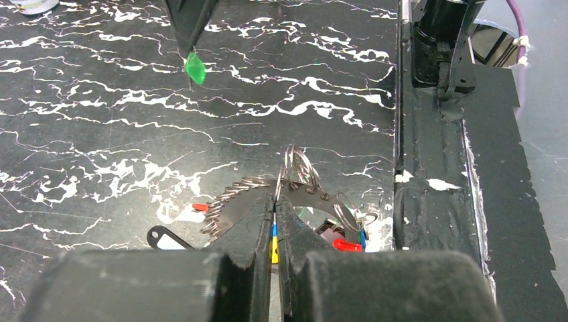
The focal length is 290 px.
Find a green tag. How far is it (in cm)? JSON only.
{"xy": [194, 65], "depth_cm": 29.2}
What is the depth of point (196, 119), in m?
0.331
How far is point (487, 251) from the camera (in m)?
0.239
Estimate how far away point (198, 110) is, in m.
0.339
